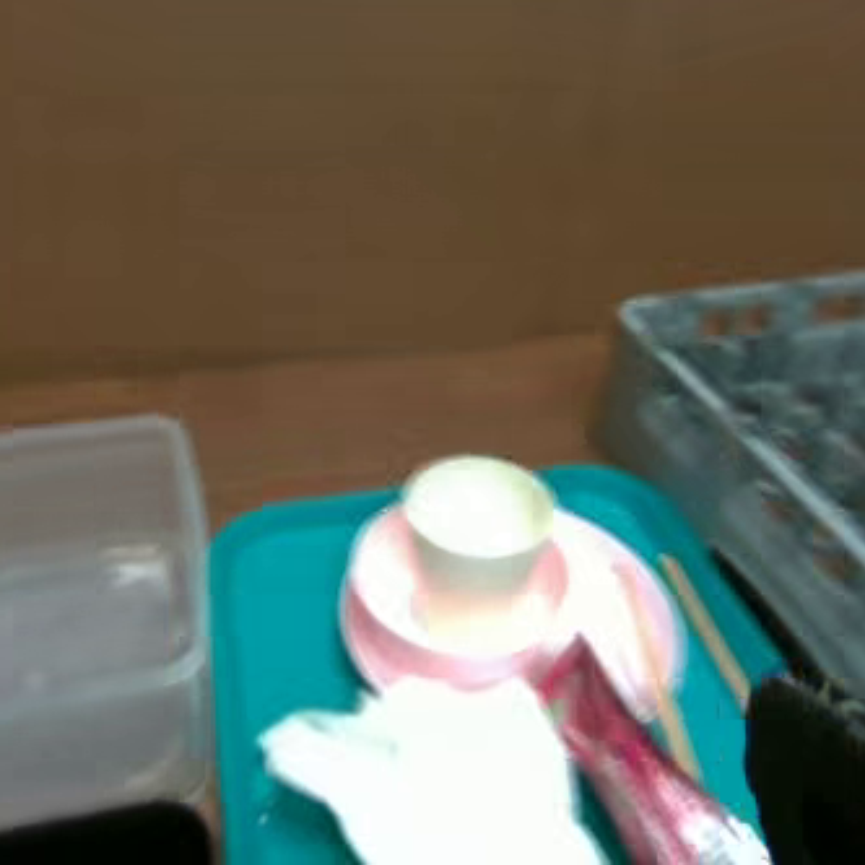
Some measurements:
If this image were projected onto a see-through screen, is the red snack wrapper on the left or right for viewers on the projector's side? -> right
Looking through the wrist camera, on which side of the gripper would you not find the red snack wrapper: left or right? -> left
